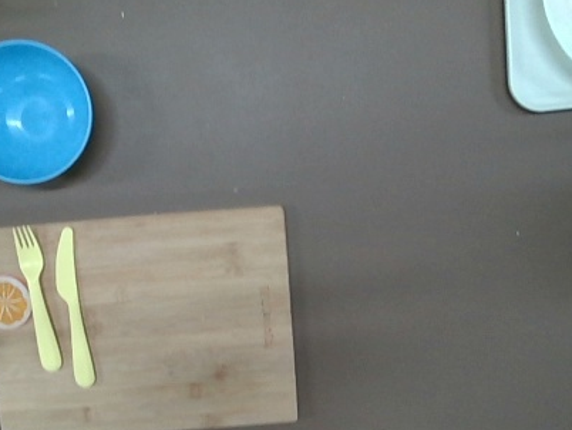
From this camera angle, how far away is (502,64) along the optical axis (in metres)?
0.602

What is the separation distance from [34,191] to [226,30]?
263mm

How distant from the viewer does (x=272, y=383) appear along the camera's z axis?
0.590 m

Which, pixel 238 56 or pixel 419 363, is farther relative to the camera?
pixel 419 363

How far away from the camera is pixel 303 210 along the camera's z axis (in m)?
0.593

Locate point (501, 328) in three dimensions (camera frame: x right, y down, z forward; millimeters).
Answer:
(235, 125, 620)

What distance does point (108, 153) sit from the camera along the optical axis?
57.0 cm

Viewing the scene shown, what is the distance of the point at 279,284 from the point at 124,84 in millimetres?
264

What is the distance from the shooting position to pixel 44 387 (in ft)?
1.863

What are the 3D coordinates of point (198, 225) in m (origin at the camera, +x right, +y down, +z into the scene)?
(-0.092, 0.011, 0.571)

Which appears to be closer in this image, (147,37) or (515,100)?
(147,37)

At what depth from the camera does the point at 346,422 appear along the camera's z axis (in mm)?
612

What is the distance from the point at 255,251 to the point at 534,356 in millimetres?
331

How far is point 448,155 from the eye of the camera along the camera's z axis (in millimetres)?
603

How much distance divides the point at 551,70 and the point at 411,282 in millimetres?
264

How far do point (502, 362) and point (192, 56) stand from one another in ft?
1.547

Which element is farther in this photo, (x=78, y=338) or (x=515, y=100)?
(x=515, y=100)

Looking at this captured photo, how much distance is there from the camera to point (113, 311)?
56.9 cm

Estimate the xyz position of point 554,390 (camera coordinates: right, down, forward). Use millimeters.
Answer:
(297, 196, 630)

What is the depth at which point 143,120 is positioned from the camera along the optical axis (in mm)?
571

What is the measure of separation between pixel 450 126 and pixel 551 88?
11.1cm
